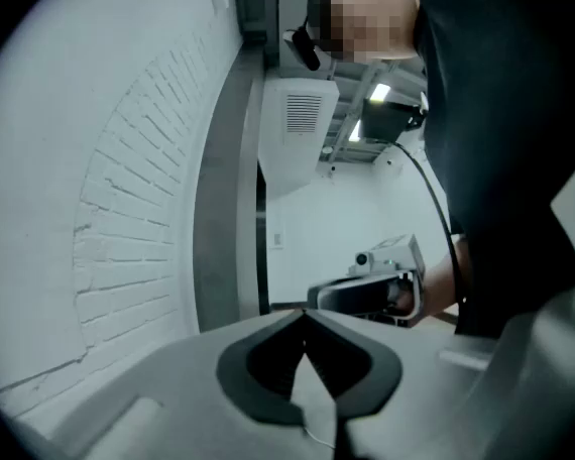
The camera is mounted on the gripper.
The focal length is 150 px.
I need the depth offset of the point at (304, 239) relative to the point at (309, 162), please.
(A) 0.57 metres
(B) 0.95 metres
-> (B)
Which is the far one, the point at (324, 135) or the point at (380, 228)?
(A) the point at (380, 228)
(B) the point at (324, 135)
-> (A)
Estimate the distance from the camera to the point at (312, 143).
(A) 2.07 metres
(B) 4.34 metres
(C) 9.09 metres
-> (A)
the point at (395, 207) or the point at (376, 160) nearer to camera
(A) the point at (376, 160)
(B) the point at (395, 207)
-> (B)
